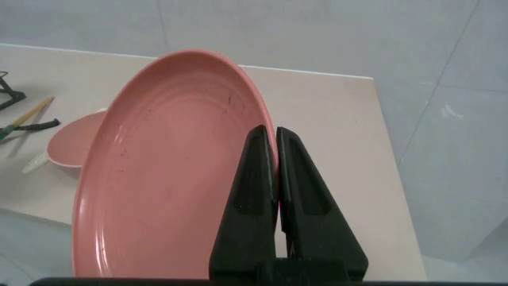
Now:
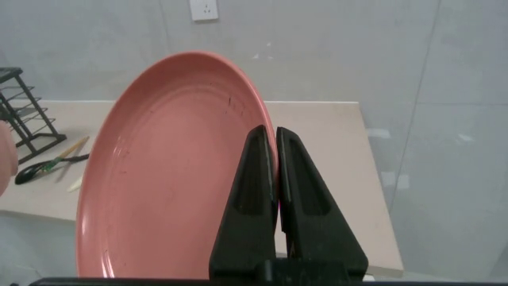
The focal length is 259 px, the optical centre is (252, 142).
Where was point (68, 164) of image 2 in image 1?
[25, 133]
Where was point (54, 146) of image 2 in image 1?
[8, 107]
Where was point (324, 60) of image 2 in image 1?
[341, 23]
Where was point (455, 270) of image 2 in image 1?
[436, 248]
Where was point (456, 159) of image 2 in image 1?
[465, 146]
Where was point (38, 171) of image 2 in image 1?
out of view
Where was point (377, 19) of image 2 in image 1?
out of view
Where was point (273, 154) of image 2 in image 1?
on the gripper
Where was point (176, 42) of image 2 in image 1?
out of view
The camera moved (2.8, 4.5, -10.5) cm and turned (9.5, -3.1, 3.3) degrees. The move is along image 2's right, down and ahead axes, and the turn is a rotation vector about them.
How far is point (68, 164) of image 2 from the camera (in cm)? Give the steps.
In image 1: (25, 133)
Lens distortion: small
Without the rotation = (25, 133) rotated by (-9.5, 3.1, -3.3) degrees = (47, 188)
Disparity in y = 188 - 164 = 24 px
Pixels from centre = 188 - 142 = 46 px
Depth = (focal length * move down - pixels from centre * move ahead) / disparity = (259 * 4.5 - 46 * (-10.5)) / 24 = (1165.5 - (-483)) / 24 = 1648.5 / 24 = 68.7 cm
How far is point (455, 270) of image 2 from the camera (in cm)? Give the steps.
In image 1: (436, 248)
Lens distortion: small
Without the rotation = (436, 248) rotated by (-9.5, 3.1, -3.3) degrees = (484, 295)
Disparity in x = 484 - 455 = 29 px
Pixels from centre = 484 - 252 = 232 px
Depth = (focal length * move right - pixels from centre * move ahead) / disparity = (259 * 2.8 - 232 * (-10.5)) / 29 = (725.2 - (-2436)) / 29 = 3161.2 / 29 = 109.0 cm
